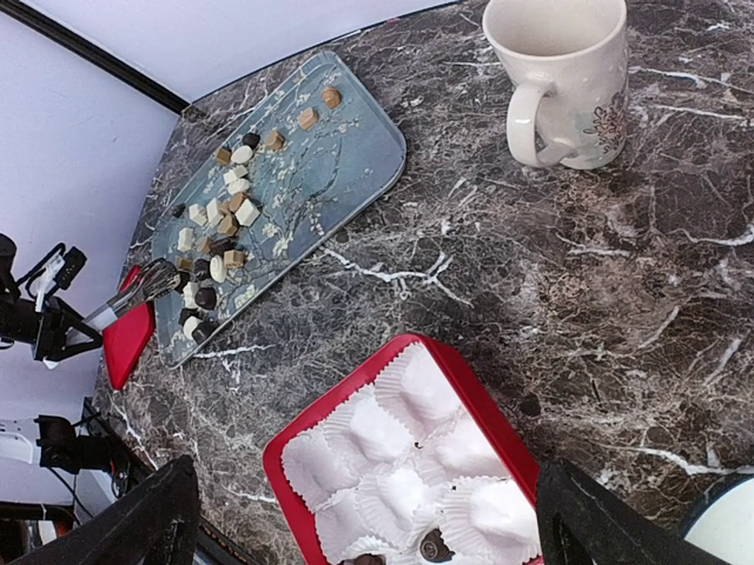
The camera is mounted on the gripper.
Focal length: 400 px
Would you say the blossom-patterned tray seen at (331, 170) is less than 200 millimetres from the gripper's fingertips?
No
